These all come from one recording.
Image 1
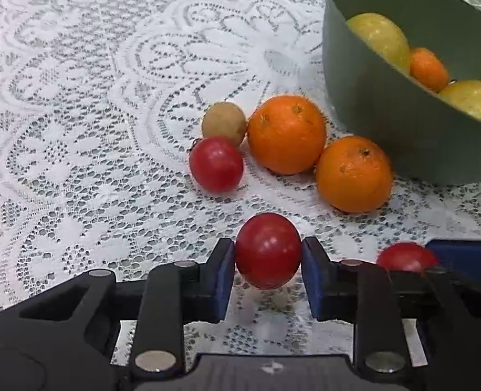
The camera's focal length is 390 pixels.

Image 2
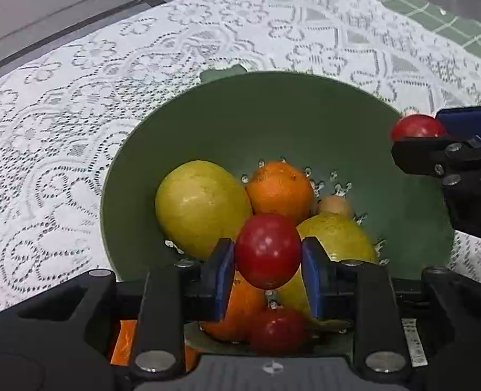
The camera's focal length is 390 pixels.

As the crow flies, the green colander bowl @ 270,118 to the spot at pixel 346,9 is 30 centimeters.
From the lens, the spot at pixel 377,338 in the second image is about 7 centimeters away.
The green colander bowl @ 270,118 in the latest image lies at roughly 28 centimeters from the camera.
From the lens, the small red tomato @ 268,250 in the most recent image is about 14 centimeters away.
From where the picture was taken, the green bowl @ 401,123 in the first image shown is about 20 centimeters away.
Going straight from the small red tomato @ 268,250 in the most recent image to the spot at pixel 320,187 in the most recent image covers 16 centimeters.
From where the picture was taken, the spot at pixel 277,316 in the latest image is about 20 centimeters away.
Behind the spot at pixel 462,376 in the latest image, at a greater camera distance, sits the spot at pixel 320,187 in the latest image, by 25 centimeters.
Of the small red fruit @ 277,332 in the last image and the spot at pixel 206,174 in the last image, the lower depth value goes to the small red fruit @ 277,332 in the last image.
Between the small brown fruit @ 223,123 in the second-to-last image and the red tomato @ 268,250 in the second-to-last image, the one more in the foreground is the red tomato.
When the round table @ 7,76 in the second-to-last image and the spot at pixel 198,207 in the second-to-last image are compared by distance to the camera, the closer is the spot at pixel 198,207 in the second-to-last image.
